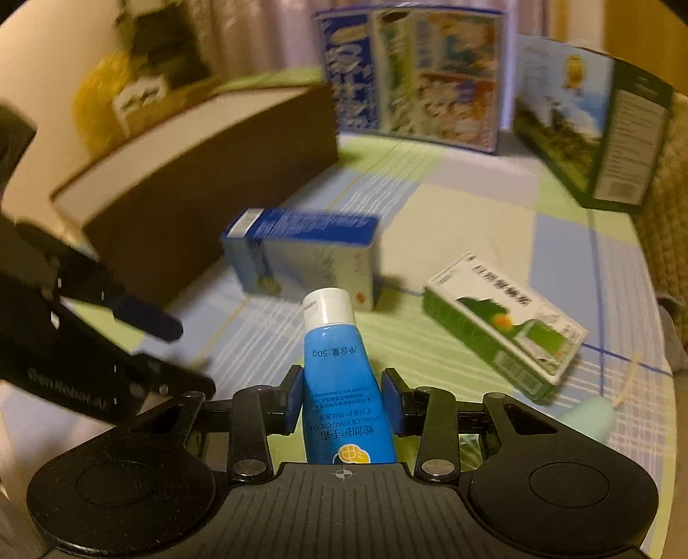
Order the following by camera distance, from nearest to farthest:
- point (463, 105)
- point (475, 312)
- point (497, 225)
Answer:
point (475, 312)
point (497, 225)
point (463, 105)

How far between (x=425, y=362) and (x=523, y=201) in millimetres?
259

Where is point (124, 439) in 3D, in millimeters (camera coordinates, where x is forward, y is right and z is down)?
(57, -51, 33)

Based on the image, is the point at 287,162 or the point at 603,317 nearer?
the point at 603,317

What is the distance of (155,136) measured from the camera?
0.399 metres

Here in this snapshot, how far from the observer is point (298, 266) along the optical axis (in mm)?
238

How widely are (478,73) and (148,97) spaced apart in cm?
156.2

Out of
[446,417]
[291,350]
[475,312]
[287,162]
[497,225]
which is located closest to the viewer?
[446,417]

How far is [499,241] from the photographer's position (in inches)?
11.57

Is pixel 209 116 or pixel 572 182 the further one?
pixel 209 116

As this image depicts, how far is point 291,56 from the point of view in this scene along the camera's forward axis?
4.279ft

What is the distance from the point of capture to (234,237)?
236mm

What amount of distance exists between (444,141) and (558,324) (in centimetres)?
36.5

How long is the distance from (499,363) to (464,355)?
28 millimetres

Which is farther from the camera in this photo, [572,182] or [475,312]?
[572,182]

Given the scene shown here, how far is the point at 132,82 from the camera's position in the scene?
3.485 feet

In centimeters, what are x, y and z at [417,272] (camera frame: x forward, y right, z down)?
(27.7, 6.4, -2.1)

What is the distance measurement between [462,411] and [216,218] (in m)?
0.292

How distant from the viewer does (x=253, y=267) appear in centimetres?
25.2

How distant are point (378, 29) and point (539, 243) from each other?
367mm

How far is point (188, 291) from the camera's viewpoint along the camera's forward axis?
11.57 inches

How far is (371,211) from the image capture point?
0.344 m

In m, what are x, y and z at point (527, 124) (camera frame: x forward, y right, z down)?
(0.424, 0.312, -0.292)
